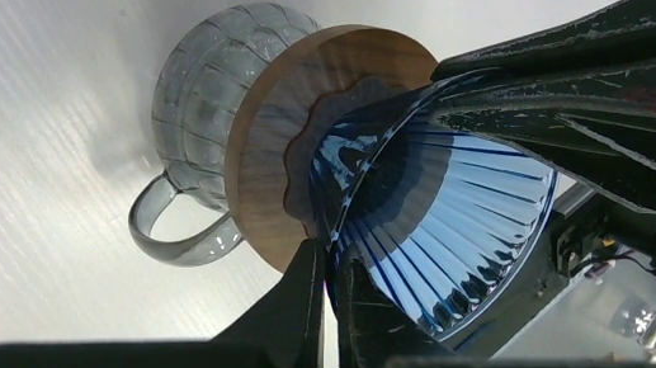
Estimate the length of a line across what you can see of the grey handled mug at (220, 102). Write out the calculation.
Real size ≈ 13.1 cm
Endpoints: (163, 260), (257, 4)
Apparent size = √((257 − 163)² + (260 − 4)²) = 273 px
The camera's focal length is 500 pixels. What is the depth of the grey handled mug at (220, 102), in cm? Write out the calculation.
Distance = focal length × real size / apparent size = 500 × 13.1 / 273 = 24.0 cm
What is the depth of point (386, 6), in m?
0.293
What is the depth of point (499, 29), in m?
0.355
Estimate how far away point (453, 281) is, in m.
0.188
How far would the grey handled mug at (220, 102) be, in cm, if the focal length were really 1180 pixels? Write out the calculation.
Distance = focal length × real size / apparent size = 1180 × 13.1 / 273 = 56.6 cm
